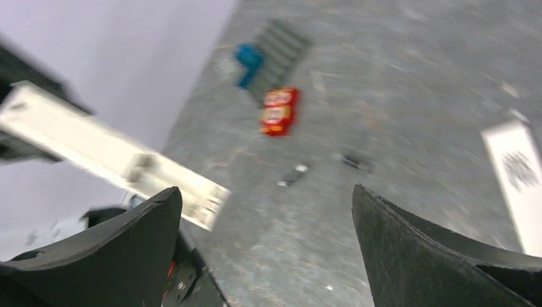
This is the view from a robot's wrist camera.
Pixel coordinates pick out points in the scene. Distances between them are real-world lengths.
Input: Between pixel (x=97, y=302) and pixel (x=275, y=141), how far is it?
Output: around 40.3 cm
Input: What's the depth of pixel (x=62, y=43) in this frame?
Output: around 62.1 cm
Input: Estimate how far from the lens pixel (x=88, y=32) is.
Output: around 63.6 cm
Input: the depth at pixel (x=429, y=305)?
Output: around 7.8 cm
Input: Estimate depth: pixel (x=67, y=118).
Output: around 20.2 cm
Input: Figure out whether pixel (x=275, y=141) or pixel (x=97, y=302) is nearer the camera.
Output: pixel (x=97, y=302)
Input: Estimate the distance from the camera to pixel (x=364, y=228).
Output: around 13.0 cm
